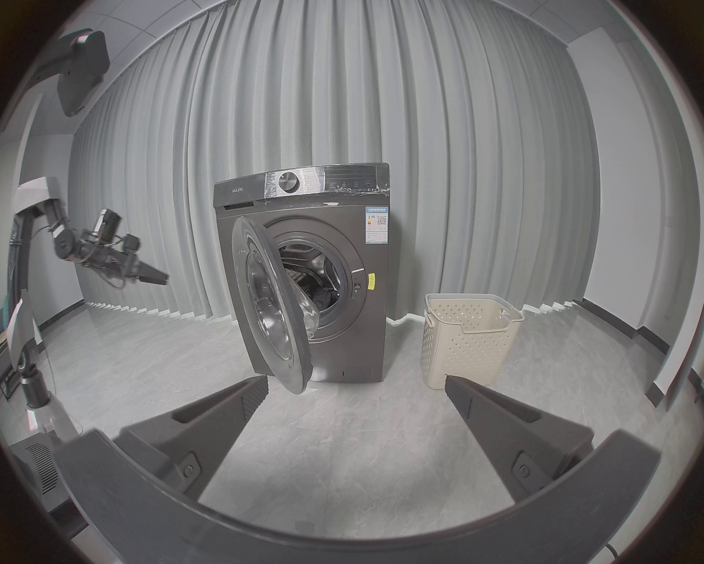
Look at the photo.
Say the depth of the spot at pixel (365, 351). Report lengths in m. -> 0.705 meters
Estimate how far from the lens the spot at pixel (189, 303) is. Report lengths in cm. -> 128.6 centimeters
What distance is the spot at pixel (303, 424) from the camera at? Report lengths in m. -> 0.588 meters
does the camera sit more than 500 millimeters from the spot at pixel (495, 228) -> Yes
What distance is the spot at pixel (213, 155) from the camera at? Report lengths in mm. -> 904 millimeters
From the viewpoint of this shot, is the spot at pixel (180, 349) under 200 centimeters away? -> Yes
